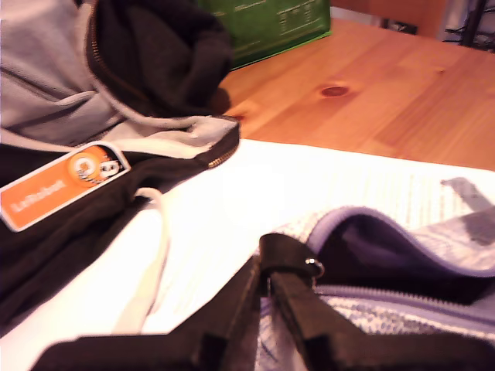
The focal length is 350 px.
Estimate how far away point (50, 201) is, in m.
0.28
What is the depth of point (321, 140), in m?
0.32
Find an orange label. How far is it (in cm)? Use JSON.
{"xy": [65, 185], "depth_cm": 28.8}
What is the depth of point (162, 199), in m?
0.27
